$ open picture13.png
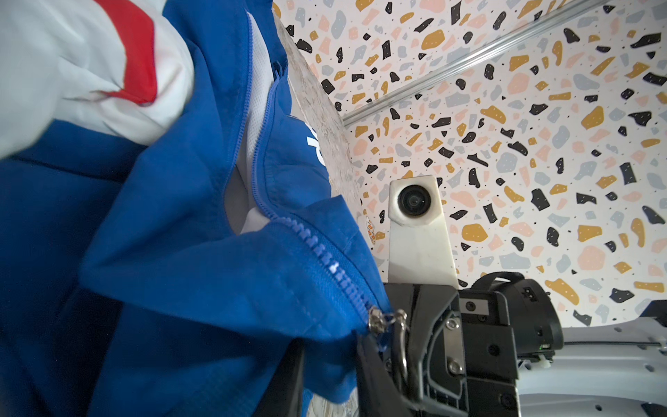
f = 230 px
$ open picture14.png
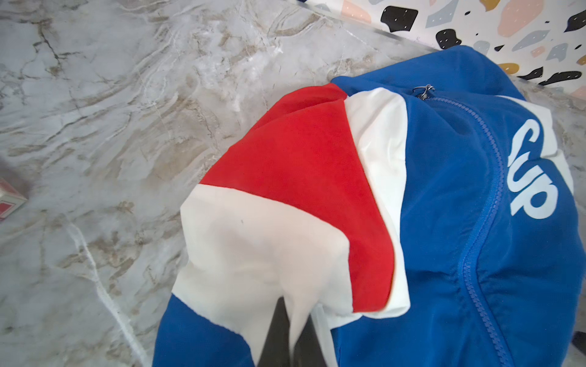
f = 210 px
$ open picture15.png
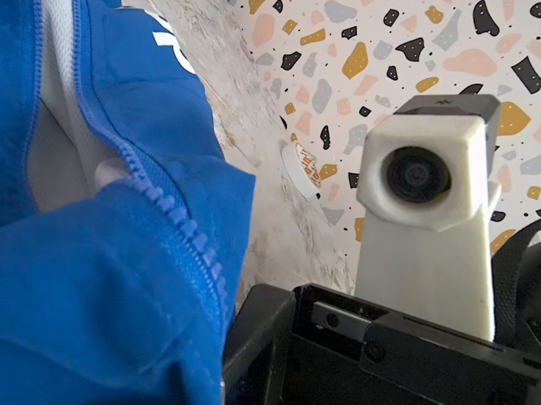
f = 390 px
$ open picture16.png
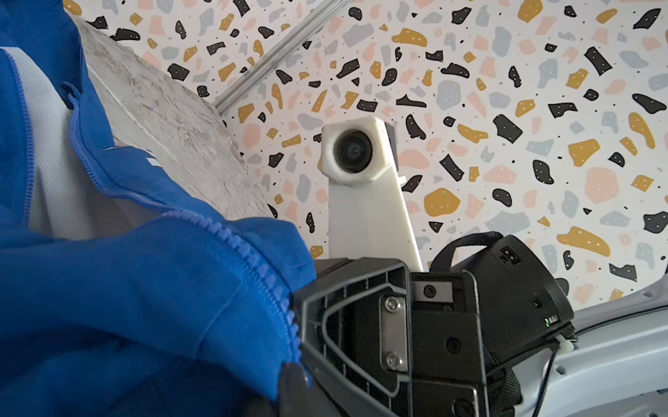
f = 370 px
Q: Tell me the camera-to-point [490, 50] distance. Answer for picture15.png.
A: 72.8 centimeters
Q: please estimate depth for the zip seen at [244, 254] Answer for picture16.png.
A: 9.8 centimeters
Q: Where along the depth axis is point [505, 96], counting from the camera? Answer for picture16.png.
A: 80.3 centimeters
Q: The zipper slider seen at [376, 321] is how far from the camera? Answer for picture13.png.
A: 9.1 centimeters
